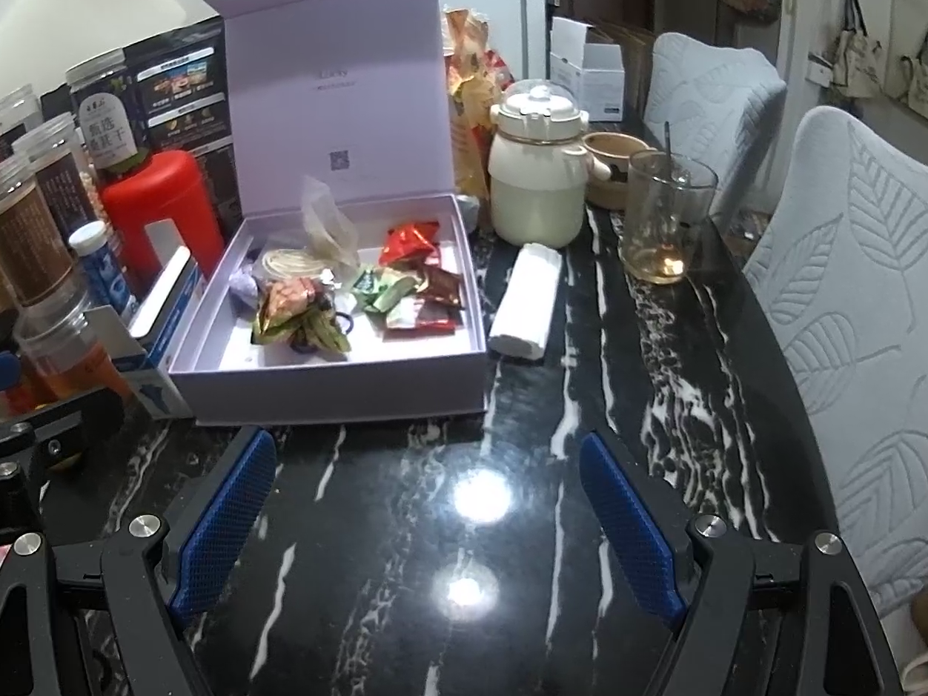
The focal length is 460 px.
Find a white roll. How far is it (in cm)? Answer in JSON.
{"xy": [527, 303], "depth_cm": 36.5}
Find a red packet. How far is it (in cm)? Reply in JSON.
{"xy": [410, 242], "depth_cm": 42.0}
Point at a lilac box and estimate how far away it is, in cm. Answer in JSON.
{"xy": [334, 385], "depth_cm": 28.8}
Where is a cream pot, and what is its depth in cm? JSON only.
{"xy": [538, 184], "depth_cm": 39.5}
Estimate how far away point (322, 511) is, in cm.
26.1
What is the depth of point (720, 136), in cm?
52.3
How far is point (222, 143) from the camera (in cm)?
42.9
